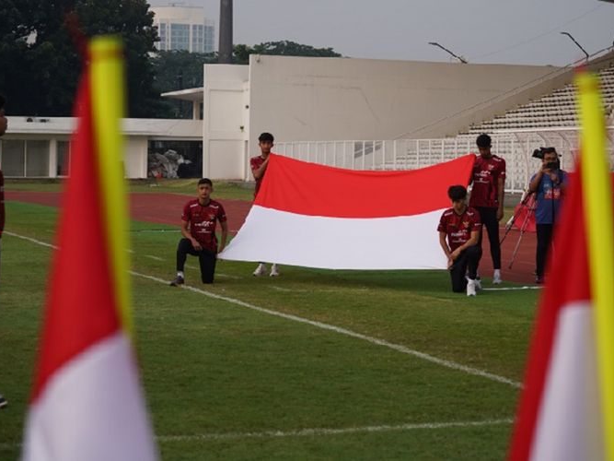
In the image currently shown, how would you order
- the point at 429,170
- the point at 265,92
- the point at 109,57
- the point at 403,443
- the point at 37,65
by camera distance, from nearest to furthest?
the point at 109,57 < the point at 403,443 < the point at 429,170 < the point at 265,92 < the point at 37,65

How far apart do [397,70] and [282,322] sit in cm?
4867

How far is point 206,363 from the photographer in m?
9.62

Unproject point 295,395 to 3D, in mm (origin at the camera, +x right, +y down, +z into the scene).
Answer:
(-69, 1022, 8407)

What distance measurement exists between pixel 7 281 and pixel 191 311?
141 inches

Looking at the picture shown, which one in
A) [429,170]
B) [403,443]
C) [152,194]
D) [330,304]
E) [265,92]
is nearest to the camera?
[403,443]

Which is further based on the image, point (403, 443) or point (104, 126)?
point (403, 443)

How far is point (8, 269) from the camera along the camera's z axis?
55.8 feet

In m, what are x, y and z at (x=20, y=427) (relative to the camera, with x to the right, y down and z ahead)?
(-1.57, 1.08, 7.42)

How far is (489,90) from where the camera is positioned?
6033cm

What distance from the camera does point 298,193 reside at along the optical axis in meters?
16.6

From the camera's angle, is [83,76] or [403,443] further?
[403,443]

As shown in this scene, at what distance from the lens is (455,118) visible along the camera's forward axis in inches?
2265

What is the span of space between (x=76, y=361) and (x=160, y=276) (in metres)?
14.2

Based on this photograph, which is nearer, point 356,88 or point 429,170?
point 429,170

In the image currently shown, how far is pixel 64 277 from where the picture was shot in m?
2.26

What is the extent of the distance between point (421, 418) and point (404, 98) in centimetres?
5254

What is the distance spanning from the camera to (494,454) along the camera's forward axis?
270 inches

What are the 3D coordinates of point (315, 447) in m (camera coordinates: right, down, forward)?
(0.04, 1.11, 6.93)

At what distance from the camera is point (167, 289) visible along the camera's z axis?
14.8 metres

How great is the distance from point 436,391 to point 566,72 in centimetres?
5210

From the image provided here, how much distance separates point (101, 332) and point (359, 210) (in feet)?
45.9

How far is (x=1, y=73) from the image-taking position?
7511cm
